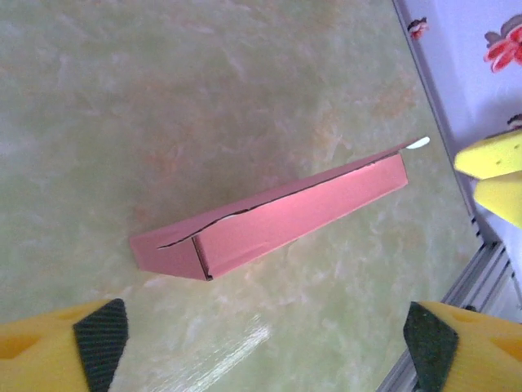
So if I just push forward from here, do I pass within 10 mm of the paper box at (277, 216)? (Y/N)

N

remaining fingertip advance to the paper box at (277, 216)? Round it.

9 cm

